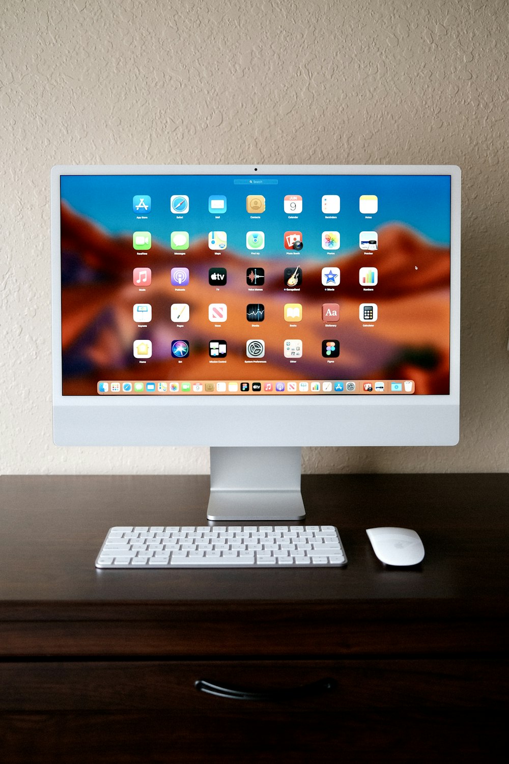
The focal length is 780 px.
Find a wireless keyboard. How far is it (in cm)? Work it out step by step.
Position in the image: (221, 546)
Endpoints: (102, 548), (340, 546)
Apparent size = √((340 - 102)² + (548 - 546)²) = 238 px
Real size ≈ 27.4 cm
Distance = focal length · real size / apparent size = 780 · 27.4 / 238 = 89.8 cm
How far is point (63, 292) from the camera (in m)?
1.00
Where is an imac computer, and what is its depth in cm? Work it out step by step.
Position in the image: (256, 315)
Endpoints: (55, 315), (458, 318)
Apparent size = √((458 - 55)² + (318 - 315)²) = 403 px
Real size ≈ 52.5 cm
Distance = focal length · real size / apparent size = 780 · 52.5 / 403 = 101.6 cm
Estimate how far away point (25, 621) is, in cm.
80.0
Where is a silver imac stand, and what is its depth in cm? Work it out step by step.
Position in the image: (255, 484)
Endpoints: (210, 484), (300, 485)
Apparent size = √((300 - 210)² + (485 - 484)²) = 90 px
Real size ≈ 12.3 cm
Distance = focal length · real size / apparent size = 780 · 12.3 / 90 = 106.6 cm
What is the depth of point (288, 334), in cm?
101.6
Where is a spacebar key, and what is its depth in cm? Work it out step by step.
Position in the image: (212, 562)
Endpoints: (169, 562), (253, 562)
Apparent size = 253 - 169 = 84 px
Real size ≈ 9.3 cm
Distance = focal length · real size / apparent size = 780 · 9.3 / 84 = 86.4 cm
